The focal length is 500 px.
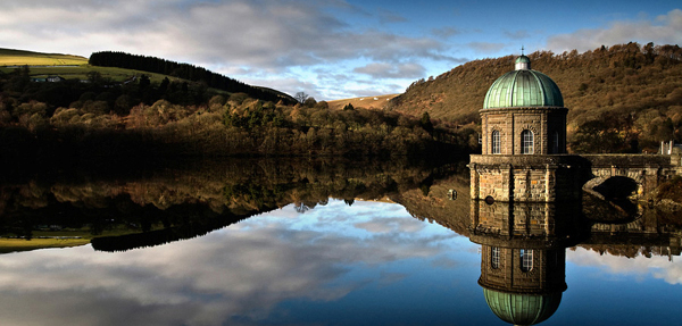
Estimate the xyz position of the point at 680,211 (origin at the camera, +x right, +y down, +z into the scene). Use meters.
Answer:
(19.87, 2.86, 29.38)

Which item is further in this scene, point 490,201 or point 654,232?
point 490,201

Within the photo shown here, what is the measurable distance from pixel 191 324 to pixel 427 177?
50.1m

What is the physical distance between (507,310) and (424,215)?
18.2m

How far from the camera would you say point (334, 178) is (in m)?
59.8

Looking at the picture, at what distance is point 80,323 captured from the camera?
44.9 feet

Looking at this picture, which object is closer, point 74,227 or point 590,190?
point 74,227

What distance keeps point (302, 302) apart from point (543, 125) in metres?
24.1

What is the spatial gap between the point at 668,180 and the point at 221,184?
38191 mm

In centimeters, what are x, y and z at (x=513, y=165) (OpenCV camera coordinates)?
(1095, 14, 3189)

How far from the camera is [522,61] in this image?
3612 centimetres

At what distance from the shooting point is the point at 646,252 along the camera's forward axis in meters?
20.6

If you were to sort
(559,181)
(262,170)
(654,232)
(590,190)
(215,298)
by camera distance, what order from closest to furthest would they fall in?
1. (215,298)
2. (654,232)
3. (559,181)
4. (590,190)
5. (262,170)

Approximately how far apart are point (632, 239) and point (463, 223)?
8.22 m

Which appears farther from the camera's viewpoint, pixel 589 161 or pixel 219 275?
pixel 589 161

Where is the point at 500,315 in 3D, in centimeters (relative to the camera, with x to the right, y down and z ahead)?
(452, 431, 1420)

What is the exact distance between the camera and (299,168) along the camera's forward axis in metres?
76.1

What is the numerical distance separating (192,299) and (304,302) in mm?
3483

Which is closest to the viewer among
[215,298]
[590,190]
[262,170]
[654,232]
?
[215,298]

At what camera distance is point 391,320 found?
44.5ft

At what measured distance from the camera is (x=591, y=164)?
111ft

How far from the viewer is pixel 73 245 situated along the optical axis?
931 inches

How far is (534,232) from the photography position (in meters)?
23.8
